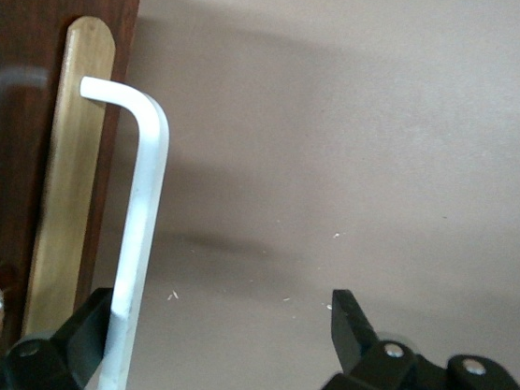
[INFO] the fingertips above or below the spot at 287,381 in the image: Above
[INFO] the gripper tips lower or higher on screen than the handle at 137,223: Lower
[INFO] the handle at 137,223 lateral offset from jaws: Left: 0.028 m
